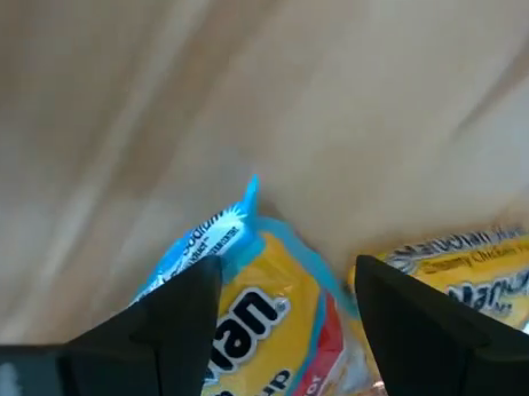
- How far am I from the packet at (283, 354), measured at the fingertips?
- About 0.025 m from the packet at (283, 354).
